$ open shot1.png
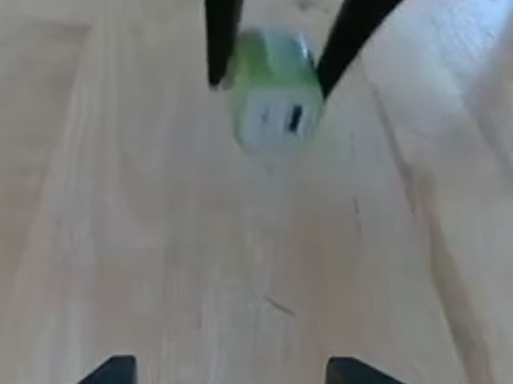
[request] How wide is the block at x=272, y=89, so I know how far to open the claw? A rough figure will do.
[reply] ~0.03 meters
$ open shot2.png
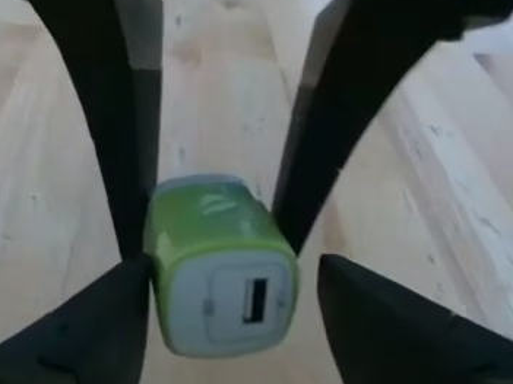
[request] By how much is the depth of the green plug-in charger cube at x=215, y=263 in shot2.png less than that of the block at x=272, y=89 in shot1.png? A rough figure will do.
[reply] 0.15 meters
